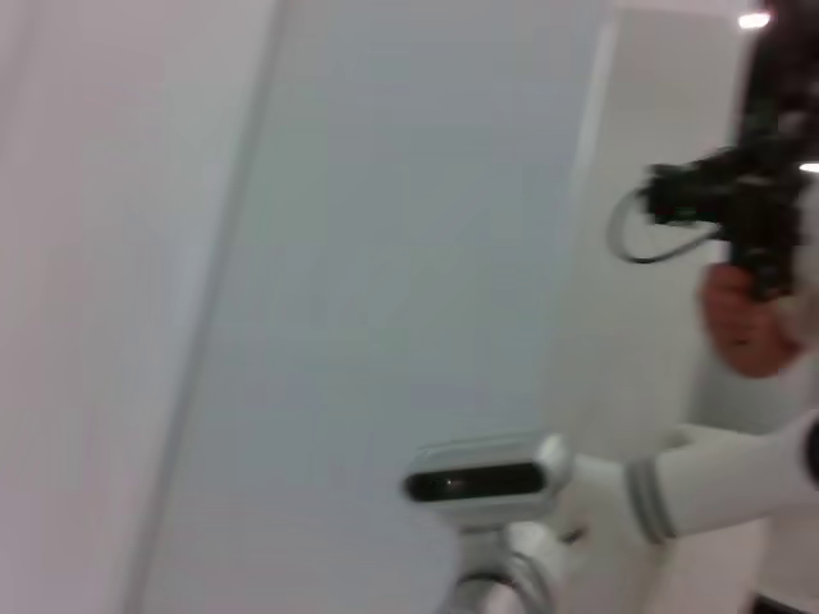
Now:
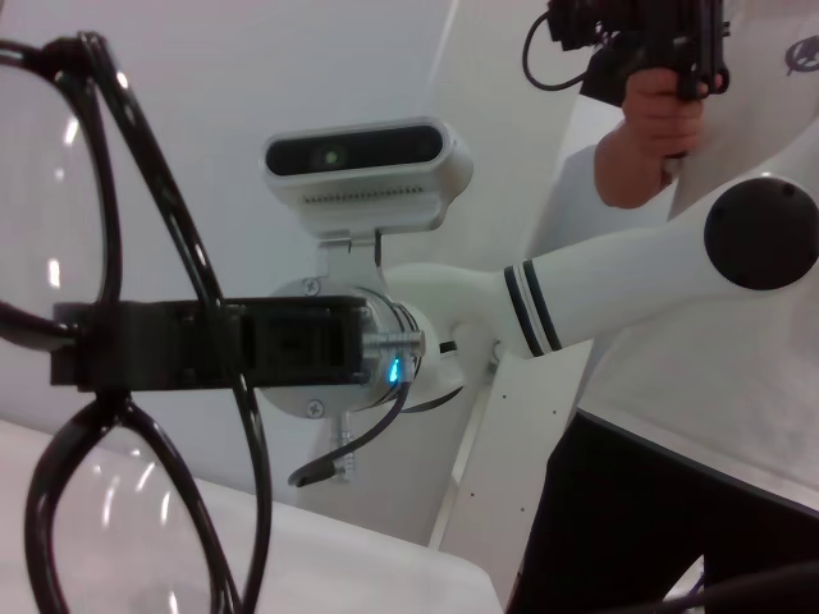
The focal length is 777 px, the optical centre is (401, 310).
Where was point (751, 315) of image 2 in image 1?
out of view
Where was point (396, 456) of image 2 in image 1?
out of view
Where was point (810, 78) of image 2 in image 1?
out of view
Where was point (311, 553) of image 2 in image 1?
out of view
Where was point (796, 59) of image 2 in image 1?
out of view
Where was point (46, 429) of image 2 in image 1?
out of view
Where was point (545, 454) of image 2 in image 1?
out of view
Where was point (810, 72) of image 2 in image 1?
out of view
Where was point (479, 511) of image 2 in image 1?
out of view
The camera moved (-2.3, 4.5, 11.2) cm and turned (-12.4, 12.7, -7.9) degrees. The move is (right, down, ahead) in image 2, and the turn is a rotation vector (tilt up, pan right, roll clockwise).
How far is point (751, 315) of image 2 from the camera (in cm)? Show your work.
Same point in image 1: out of view, so can't triangulate
Estimated depth ≈ 82.5 cm
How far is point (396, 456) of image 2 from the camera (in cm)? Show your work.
Same point in image 1: out of view, so can't triangulate
Estimated depth ≈ 180.9 cm
